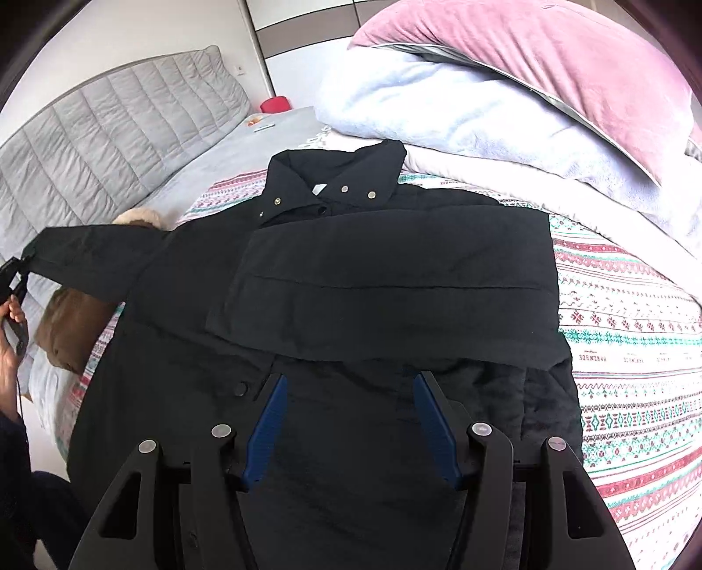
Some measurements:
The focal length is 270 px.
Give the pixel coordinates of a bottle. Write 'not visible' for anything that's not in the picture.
not visible
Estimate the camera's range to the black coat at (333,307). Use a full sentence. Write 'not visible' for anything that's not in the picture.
The distance from the camera to the black coat at (333,307) is 25.9cm.
